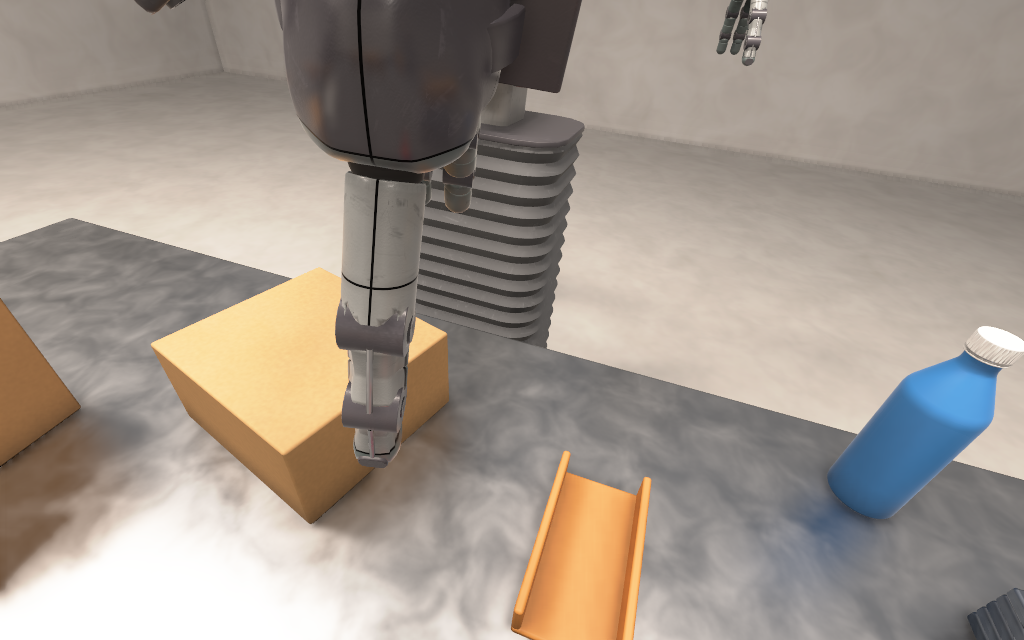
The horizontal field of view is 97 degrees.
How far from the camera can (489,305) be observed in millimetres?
1088

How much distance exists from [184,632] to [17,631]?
0.406 feet

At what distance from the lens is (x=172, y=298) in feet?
2.269

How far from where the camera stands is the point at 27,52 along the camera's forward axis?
14.116ft

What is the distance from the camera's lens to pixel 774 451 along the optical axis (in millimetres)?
533

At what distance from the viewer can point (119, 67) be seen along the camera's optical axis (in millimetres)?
5029

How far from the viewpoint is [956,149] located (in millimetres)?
4079

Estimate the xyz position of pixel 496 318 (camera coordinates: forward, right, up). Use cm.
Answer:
(109.7, -3.8, 0.4)

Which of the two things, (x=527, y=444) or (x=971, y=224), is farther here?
(x=971, y=224)

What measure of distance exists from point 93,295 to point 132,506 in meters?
0.430

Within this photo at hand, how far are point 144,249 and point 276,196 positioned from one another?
2.534 m

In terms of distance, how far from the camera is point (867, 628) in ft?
1.273

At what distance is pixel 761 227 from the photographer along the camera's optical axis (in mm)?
3167

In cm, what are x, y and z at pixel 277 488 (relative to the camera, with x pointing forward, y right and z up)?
(43.1, -22.4, -16.1)

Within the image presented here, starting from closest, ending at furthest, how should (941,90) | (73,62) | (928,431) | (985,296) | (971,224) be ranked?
(928,431) → (985,296) → (971,224) → (941,90) → (73,62)

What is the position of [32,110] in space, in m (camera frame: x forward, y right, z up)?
(4.210, -4.469, 1.953)

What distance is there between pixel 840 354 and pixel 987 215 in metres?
3.003

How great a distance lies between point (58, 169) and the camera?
3.163 meters

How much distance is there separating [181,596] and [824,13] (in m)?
5.396

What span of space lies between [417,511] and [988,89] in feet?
18.717

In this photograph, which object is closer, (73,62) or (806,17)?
(806,17)

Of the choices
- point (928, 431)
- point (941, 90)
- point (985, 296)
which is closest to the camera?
point (928, 431)
